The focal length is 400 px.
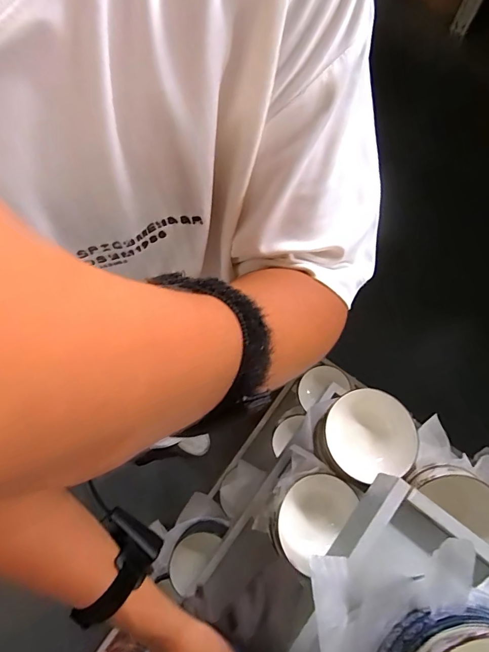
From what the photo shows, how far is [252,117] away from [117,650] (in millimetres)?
1407

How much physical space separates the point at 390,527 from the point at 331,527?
0.22m

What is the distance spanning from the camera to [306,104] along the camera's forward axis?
199 mm

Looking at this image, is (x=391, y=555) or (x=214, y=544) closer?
(x=391, y=555)

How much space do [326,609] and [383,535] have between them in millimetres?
155

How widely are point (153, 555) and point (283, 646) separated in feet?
0.61

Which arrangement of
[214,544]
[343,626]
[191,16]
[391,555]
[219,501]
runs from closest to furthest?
[191,16] → [343,626] → [391,555] → [214,544] → [219,501]

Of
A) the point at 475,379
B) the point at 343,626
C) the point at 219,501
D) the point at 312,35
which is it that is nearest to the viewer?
the point at 312,35

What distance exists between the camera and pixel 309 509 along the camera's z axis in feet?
2.31

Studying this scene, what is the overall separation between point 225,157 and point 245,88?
1.35 inches

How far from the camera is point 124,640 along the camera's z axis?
113.6cm

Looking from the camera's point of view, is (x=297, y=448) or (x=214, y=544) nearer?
(x=297, y=448)

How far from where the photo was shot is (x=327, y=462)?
27.53 inches

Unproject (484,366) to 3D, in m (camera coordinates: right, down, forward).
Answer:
(1.081, 0.183, 1.799)

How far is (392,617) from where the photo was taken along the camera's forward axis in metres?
0.36

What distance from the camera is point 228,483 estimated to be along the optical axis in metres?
1.17

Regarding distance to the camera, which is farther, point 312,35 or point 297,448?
point 297,448

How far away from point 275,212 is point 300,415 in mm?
1007

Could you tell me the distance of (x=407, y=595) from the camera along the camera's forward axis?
0.36m

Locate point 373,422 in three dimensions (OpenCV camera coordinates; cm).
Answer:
(23.2, 17.3, 71.5)

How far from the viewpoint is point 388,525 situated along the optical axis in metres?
0.49

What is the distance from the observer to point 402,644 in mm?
326

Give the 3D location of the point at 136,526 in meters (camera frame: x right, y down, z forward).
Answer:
(-0.120, 0.223, 0.444)
